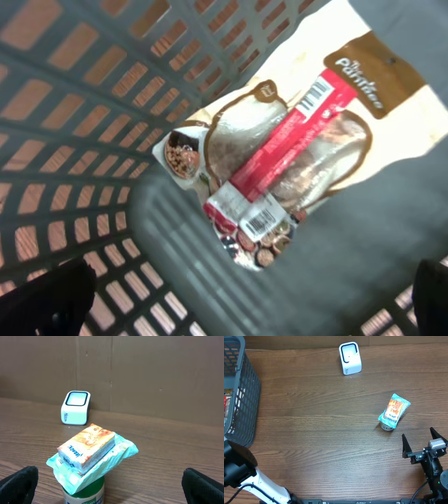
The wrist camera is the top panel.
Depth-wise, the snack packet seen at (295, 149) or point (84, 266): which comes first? Point (84, 266).
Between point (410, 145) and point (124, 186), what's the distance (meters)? 0.26 m.
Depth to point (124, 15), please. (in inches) 6 in.
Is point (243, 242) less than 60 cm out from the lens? Yes.
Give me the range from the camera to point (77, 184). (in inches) 9 in.
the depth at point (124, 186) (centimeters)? 29 cm.
